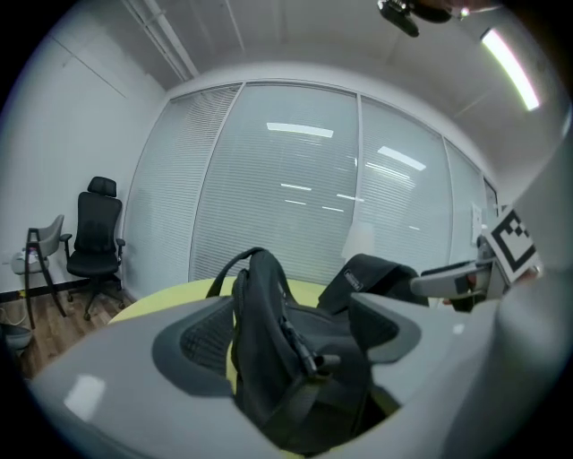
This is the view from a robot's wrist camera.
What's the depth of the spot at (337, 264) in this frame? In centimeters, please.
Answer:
Approx. 82.6 centimeters
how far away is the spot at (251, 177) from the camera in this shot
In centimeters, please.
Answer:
Approx. 87.4 centimeters
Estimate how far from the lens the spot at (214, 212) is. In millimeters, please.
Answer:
Approx. 867 millimeters
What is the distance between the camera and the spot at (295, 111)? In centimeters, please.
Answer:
Approx. 89.7 centimeters
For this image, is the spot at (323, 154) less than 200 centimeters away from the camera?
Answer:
Yes
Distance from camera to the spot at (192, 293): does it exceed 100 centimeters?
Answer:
No
